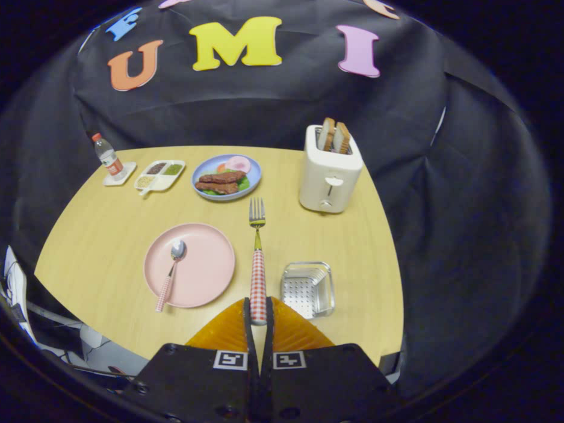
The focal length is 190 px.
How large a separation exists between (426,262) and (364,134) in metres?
0.68

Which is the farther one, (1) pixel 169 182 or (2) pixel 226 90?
(2) pixel 226 90

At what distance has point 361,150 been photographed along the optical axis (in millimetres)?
766

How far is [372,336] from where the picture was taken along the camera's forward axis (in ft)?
0.85

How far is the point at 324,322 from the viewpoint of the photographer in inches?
11.31

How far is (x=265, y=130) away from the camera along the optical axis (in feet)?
2.32

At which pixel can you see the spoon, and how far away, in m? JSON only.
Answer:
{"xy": [171, 273], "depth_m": 0.315}

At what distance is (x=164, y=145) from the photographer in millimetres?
723

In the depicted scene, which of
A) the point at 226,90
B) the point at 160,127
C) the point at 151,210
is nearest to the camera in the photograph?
the point at 151,210

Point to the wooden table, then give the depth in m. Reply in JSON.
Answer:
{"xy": [105, 236], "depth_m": 0.356}

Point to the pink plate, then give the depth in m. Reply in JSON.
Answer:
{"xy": [204, 248], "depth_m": 0.378}

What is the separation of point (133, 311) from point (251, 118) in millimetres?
789

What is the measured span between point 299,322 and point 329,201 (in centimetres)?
37.8

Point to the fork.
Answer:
(257, 260)

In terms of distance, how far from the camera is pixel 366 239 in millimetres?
438

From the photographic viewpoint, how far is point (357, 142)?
2.416 feet

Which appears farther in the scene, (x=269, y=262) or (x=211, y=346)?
(x=269, y=262)

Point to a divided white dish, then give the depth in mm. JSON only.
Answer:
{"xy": [160, 174], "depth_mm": 507}

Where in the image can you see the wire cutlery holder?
[307,289]

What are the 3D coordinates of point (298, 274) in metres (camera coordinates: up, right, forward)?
(-0.127, 0.031, 0.324)

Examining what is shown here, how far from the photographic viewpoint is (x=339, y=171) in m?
0.38

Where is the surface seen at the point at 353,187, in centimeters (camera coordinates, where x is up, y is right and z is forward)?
(6.3, 16.4, 42.0)

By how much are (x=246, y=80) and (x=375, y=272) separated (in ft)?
2.58
